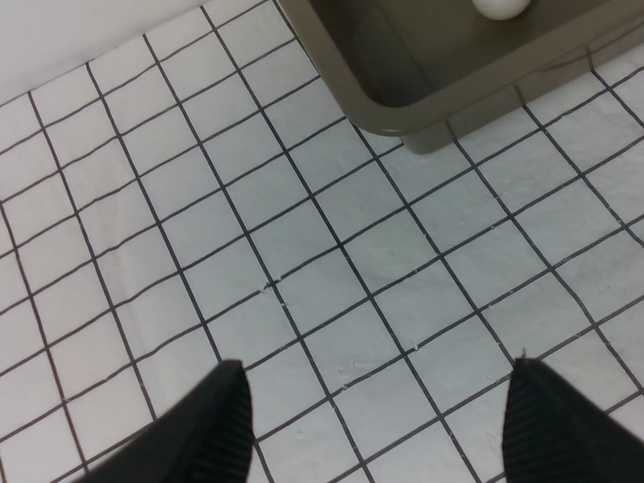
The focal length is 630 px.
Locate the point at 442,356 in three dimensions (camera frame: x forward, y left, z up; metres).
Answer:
(0.334, -0.065, -0.062)

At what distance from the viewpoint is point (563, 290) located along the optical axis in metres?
0.34

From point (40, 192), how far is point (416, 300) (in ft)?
0.86

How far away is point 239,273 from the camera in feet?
1.24

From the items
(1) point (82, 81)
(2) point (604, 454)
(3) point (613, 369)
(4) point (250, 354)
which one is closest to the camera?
(2) point (604, 454)

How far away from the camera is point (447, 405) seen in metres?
0.32

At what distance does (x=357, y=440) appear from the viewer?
0.33 metres

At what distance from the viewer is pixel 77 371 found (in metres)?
0.38

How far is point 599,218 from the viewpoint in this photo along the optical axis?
34.8 cm

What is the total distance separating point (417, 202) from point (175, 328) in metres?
0.16

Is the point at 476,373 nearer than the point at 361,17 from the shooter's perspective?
Yes

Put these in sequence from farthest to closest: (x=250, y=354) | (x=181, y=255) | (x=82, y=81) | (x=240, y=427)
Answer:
(x=82, y=81), (x=181, y=255), (x=250, y=354), (x=240, y=427)

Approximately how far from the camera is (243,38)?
44.6cm

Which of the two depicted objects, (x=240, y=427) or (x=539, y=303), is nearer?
(x=240, y=427)

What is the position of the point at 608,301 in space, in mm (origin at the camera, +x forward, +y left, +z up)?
(329, -154, -32)

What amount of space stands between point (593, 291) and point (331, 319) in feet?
0.48

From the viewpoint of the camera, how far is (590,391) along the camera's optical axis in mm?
314

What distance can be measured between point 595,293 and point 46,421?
315 mm

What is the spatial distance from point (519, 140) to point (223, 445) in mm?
322

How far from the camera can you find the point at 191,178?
41.2 cm

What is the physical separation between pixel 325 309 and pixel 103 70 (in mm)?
248

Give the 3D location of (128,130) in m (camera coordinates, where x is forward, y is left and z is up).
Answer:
(0.437, 0.131, 0.076)

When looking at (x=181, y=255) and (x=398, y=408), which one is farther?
(x=181, y=255)
